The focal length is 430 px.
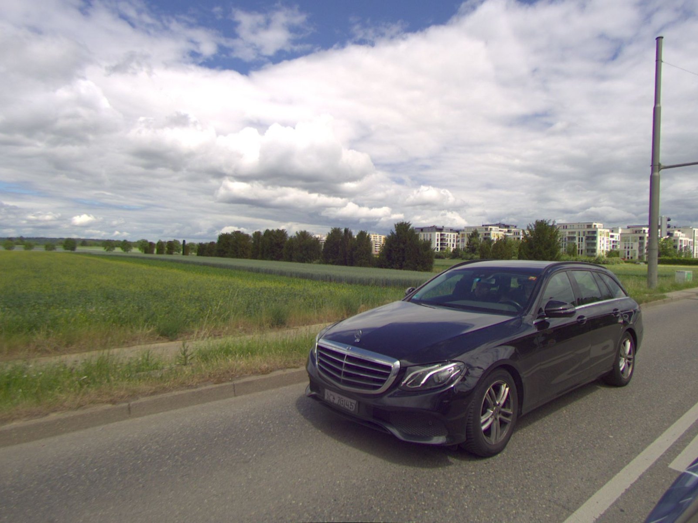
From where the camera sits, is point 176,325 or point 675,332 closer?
point 675,332

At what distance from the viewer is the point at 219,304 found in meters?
13.7

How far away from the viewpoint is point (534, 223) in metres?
36.0

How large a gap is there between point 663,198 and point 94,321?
21860mm

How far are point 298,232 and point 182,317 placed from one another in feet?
176

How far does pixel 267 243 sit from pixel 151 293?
186 feet

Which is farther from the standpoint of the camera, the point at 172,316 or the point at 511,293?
the point at 172,316

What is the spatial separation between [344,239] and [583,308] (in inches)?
2085

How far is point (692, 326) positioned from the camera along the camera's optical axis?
9591 mm

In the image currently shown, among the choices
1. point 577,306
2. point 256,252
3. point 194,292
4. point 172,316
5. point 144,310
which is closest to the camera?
point 577,306

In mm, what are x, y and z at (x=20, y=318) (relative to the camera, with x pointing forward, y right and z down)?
(10170, -7685, 1276)

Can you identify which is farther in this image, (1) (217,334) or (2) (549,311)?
(1) (217,334)

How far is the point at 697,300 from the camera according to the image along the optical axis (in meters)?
15.4

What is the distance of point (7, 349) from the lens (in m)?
9.25

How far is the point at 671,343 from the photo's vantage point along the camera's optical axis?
7672 millimetres

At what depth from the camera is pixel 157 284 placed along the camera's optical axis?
64.3ft

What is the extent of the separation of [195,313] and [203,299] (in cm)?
136

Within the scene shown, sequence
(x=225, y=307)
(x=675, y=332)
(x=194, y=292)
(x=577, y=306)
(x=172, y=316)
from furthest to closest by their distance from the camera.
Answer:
(x=194, y=292) → (x=225, y=307) → (x=172, y=316) → (x=675, y=332) → (x=577, y=306)

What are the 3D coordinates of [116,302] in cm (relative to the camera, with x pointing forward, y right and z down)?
(1432, -768, 129)

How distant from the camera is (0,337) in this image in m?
9.53

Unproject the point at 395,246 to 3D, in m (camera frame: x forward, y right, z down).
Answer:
(47.75, 5.11, -1.65)

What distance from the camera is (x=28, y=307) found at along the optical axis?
12.2m

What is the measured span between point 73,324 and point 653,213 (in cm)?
2180
